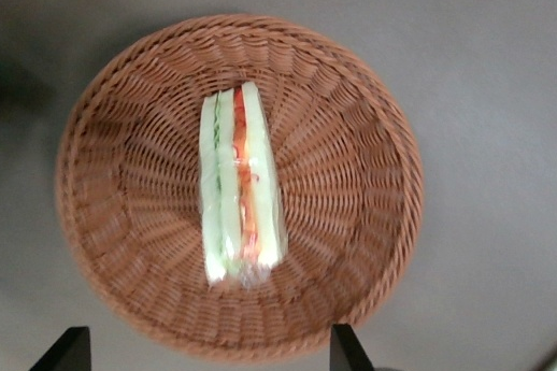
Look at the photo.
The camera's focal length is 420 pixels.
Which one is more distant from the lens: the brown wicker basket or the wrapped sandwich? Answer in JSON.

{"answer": "brown wicker basket"}

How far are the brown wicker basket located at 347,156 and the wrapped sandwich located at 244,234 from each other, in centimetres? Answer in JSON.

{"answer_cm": 13.6}

